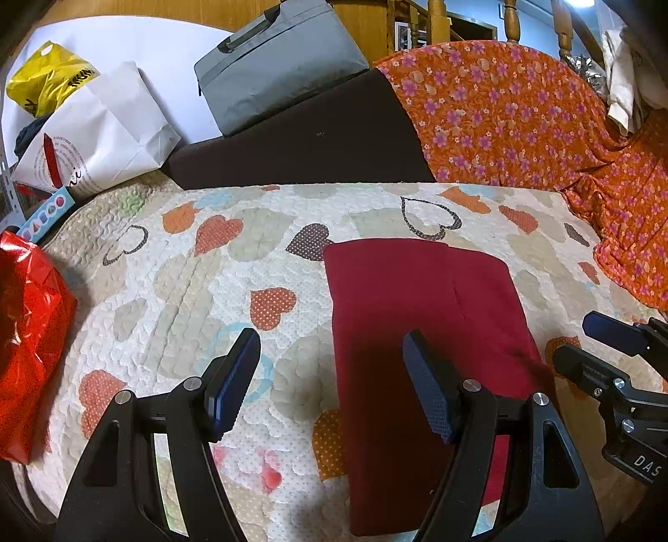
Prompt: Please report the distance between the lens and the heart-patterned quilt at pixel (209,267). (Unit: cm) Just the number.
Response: 33.8

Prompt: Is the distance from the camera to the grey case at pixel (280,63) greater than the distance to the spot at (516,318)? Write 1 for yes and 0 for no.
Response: 1

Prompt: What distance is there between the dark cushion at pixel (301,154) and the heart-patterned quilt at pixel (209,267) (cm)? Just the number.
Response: 31.2

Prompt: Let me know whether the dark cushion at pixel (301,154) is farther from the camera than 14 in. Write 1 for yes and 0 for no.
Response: 1

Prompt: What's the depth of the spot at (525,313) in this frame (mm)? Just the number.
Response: 258

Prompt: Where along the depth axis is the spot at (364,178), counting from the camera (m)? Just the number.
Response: 0.524

